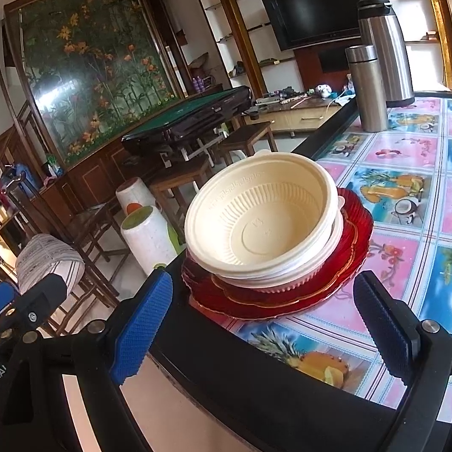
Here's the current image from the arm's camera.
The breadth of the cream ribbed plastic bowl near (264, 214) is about 14 cm.
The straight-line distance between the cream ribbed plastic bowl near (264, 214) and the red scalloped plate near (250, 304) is 10 cm.
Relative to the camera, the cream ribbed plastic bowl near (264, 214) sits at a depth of 29 cm.
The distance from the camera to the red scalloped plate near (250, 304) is 22 cm.
